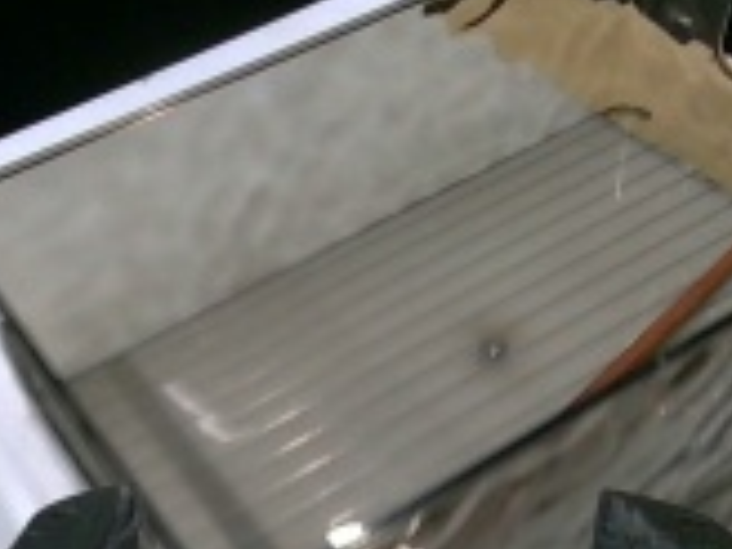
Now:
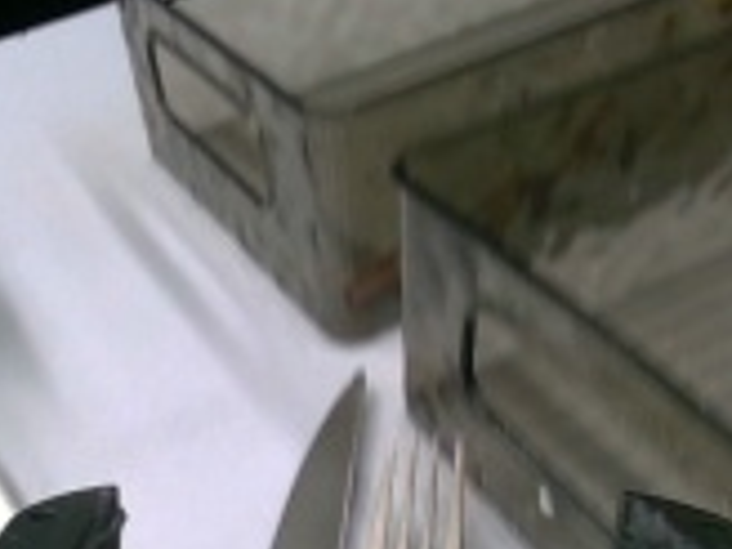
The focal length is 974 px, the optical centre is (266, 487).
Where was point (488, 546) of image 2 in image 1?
out of view
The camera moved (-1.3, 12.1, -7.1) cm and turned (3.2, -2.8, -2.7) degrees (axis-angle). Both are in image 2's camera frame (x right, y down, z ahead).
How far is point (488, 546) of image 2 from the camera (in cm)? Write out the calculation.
Same point in image 1: out of view, so can't triangulate
Depth by eye ≈ 23.9 cm
